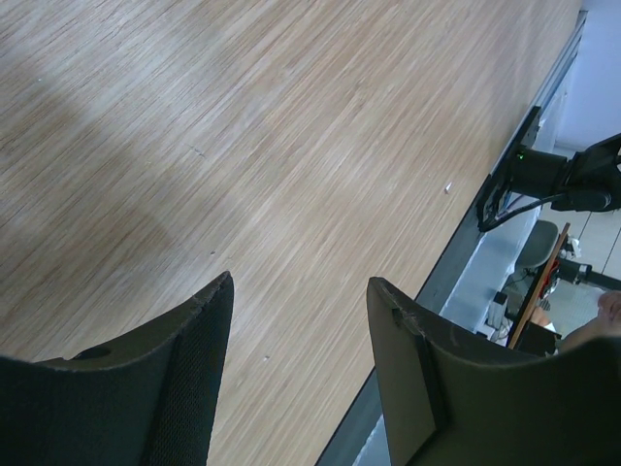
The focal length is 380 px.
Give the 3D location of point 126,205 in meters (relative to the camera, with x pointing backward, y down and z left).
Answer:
(-0.128, -0.010, 0.063)

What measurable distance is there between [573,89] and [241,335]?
810mm

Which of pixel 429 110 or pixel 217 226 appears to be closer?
pixel 217 226

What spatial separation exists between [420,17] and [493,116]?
23.1cm

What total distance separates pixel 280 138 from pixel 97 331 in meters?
0.108

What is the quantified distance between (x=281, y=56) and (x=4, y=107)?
100 millimetres

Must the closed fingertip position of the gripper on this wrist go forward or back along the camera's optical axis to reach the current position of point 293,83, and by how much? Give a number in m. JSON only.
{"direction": "forward", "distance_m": 0.020}

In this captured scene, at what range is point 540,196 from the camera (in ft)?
1.678

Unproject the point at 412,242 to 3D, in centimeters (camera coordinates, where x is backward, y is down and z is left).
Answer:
(-35.9, 0.7, -9.6)

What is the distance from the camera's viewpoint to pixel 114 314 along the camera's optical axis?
140 mm

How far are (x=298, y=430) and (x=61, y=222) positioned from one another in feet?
0.851

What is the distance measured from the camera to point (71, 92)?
0.104 m

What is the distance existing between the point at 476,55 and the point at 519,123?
24.9cm

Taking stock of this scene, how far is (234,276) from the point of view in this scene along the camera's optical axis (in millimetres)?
183

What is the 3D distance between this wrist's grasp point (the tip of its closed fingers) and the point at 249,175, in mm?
54

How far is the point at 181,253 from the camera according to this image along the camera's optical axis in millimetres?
154

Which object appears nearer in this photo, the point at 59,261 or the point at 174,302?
the point at 59,261

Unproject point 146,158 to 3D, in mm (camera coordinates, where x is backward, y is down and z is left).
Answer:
(-128, -26, 56)

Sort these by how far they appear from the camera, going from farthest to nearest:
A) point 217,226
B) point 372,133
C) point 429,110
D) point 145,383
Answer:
point 429,110
point 372,133
point 217,226
point 145,383

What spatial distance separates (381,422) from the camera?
0.489 meters

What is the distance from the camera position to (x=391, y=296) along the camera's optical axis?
0.388 ft

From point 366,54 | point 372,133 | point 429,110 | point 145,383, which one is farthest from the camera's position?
point 429,110

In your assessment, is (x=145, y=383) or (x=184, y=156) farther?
(x=184, y=156)

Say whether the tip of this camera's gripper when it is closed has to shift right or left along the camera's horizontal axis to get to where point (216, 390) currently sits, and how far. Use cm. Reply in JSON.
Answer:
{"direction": "left", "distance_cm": 2.7}

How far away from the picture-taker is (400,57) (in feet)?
0.754

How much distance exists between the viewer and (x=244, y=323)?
202mm

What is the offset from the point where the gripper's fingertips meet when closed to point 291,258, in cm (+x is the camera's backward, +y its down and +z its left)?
(-6.6, -0.5, 0.8)
